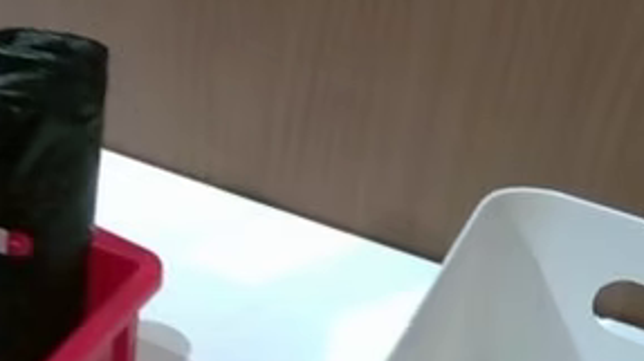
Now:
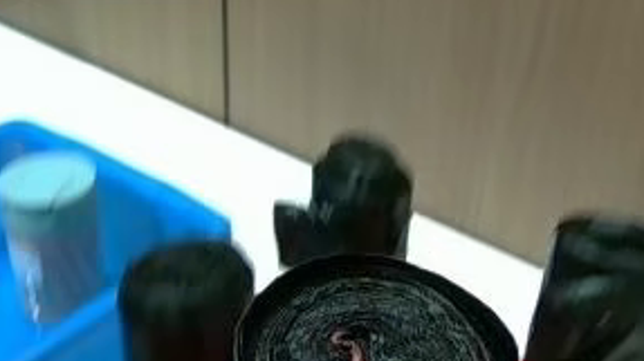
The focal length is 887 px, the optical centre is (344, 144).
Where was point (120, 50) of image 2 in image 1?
out of view
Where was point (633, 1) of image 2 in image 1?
out of view
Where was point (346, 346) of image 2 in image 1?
out of view
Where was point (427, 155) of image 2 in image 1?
out of view
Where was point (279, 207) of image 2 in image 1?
out of view
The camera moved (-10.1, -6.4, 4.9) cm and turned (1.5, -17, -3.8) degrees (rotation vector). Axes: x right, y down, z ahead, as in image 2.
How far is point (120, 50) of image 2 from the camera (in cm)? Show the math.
Match in image 1: out of view, so can't triangulate
Depth ~ 72.6 cm
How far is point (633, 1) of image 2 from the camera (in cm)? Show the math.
Match in image 1: out of view, so can't triangulate
Depth ~ 44.8 cm
